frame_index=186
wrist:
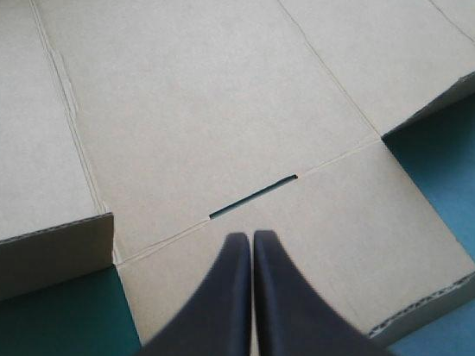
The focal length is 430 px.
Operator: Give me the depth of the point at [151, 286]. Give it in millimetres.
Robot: The range from the camera to the point at [151, 286] is 229 millimeters.
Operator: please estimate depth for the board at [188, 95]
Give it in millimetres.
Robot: The camera sees the board at [188, 95] at a depth of 275 millimeters.
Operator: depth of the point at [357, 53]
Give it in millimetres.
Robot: The depth at the point at [357, 53] is 286 millimeters.
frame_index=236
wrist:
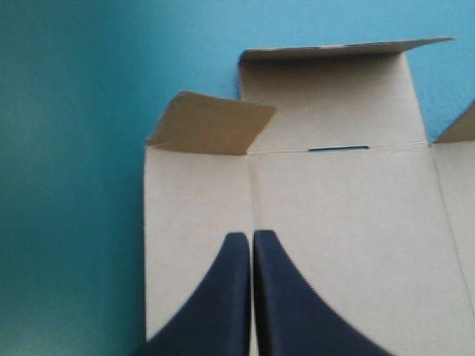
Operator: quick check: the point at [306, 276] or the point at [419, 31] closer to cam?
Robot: Comparing the point at [306, 276] and the point at [419, 31], the smaller distance from the camera belongs to the point at [306, 276].
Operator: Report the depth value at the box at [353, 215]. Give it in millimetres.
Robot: The photo places the box at [353, 215] at a depth of 376 millimeters.
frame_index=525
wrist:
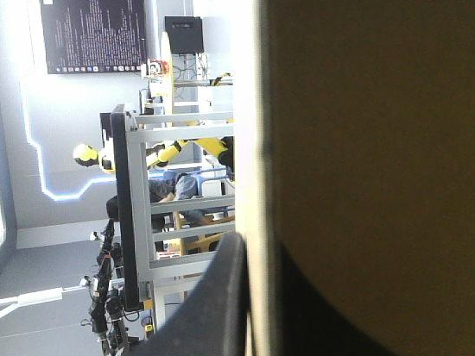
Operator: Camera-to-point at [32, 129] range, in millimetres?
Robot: The photo places the point at [32, 129] at a depth of 5784 millimeters.
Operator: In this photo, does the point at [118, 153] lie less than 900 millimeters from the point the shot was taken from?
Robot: No
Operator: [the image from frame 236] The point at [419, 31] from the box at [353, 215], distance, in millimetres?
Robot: The actual distance between the point at [419, 31] and the box at [353, 215] is close to 214 millimeters.
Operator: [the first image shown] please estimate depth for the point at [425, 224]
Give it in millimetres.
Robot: Looking through the camera, the point at [425, 224] is about 239 millimeters away.
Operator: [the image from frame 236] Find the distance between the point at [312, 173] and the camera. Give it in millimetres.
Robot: The point at [312, 173] lies at roughly 382 millimeters from the camera.
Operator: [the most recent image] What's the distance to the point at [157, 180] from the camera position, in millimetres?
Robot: Relative to the camera, the point at [157, 180] sits at a depth of 4685 millimeters.
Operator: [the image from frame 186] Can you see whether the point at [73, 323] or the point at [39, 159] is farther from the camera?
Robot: Of the point at [73, 323] and the point at [39, 159], the more remote from the camera is the point at [39, 159].
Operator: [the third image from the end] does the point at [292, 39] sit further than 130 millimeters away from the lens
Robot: Yes
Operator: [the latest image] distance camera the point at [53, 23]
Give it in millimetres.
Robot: Seen from the camera, the point at [53, 23] lies at a depth of 5573 millimeters.
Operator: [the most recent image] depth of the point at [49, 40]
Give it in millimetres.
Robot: From where the picture was taken, the point at [49, 40] is about 5612 millimeters away.
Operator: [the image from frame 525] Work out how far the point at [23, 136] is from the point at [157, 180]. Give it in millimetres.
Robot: Measured in 3D, the distance from the point at [23, 136] to the point at [157, 180] is 2341 millimeters.
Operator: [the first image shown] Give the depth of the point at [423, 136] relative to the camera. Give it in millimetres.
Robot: The point at [423, 136] is at a depth of 262 millimeters.
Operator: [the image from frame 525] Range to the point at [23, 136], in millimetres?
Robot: The distance between the lens and the point at [23, 136] is 5778 millimeters.
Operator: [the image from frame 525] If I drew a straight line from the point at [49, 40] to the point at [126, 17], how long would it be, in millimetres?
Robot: distance from the point at [49, 40] to the point at [126, 17] is roughly 1035 millimeters
